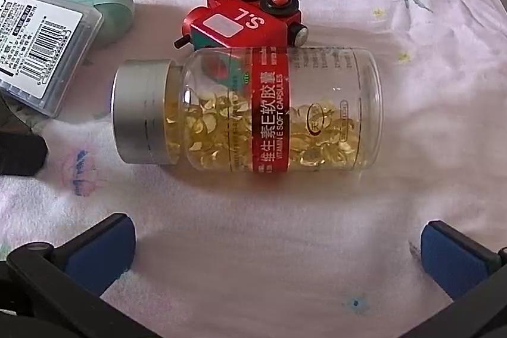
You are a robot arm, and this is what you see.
Q1. Would it be wrong to say the silver lid is in the left half of the picture?
A1. no

Q2. Rotate the picture 90 degrees clockwise. Does the bottle at pixel (266, 109) end up above or below the silver lid?
A2. below

